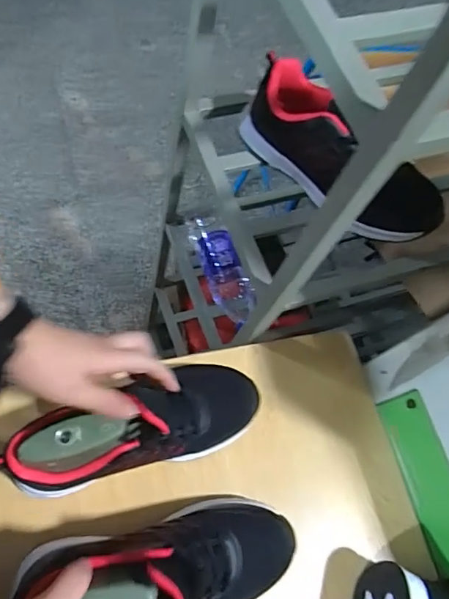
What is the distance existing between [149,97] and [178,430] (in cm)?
159.4

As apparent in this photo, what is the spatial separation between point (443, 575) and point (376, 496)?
0.096 m

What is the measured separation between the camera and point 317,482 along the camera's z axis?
520 millimetres

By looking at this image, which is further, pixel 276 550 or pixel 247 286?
pixel 247 286

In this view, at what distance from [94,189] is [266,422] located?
118.2cm

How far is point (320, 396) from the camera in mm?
558

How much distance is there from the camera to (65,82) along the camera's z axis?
66.69 inches

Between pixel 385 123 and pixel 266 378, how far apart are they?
33.2 cm

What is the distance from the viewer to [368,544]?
0.510m

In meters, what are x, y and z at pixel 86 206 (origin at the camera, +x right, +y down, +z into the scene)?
(-0.447, -0.296, 1.490)

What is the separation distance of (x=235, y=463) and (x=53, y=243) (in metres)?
1.104

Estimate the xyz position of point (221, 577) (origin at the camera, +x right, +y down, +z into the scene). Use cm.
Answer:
(-0.3, 25.1, 40.8)

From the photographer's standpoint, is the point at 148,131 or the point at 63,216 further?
the point at 148,131

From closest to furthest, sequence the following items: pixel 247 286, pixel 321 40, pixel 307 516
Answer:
pixel 321 40 < pixel 307 516 < pixel 247 286

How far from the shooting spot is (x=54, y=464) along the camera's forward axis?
1.311 ft

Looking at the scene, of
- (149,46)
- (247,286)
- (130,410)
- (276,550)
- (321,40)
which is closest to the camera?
(321,40)

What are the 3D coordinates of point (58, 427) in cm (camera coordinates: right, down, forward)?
(-14.6, 11.3, 39.0)

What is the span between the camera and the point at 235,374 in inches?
20.36

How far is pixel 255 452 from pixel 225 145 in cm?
38.0

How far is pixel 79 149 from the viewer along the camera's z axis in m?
1.535

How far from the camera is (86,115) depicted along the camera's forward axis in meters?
1.670

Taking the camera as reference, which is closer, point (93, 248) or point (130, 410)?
point (130, 410)

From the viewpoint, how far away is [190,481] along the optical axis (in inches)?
19.69
